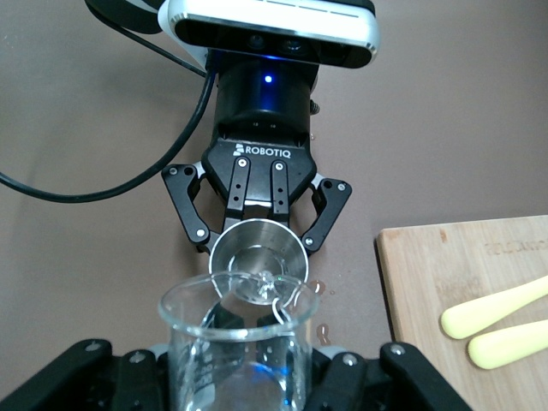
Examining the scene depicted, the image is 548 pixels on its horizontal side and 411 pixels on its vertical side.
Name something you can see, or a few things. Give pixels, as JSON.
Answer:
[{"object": "glass beaker", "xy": [238, 343]}]

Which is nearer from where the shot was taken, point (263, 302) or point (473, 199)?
point (263, 302)

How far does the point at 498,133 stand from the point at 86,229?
16.70 inches

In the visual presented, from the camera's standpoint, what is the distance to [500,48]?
1.274 ft

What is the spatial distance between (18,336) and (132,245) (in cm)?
11.5

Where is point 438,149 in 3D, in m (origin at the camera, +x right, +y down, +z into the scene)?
(0.166, -0.059, 0.335)

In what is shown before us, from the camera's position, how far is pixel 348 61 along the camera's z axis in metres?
0.215

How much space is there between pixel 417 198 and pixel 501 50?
0.231 m

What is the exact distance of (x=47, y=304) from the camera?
0.287m

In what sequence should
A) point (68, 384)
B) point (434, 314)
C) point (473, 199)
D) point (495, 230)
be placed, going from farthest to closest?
point (473, 199) → point (495, 230) → point (434, 314) → point (68, 384)

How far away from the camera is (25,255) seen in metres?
0.306

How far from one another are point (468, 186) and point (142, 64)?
389mm

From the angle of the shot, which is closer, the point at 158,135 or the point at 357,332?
the point at 357,332

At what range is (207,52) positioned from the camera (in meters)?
0.239

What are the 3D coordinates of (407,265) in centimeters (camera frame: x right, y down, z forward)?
(10.7, 4.8, 27.0)

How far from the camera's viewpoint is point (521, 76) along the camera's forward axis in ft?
1.213

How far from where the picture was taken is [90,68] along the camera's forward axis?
401 millimetres

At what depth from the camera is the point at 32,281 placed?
0.972 feet
